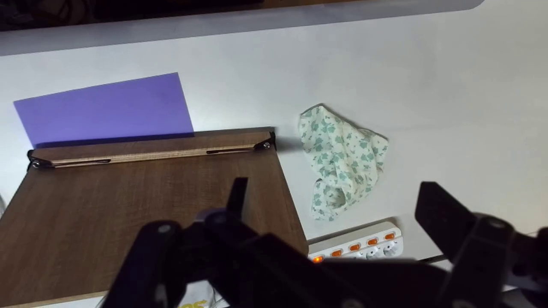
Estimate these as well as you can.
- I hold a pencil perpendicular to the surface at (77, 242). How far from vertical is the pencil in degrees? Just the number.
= 69
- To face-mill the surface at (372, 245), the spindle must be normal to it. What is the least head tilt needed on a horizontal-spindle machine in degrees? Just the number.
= 87
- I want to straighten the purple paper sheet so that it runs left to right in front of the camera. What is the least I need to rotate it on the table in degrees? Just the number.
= 9
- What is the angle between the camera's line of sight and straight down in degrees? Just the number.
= 22
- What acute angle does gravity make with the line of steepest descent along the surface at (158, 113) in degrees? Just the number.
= 89
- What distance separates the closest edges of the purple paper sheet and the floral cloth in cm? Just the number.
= 19.5
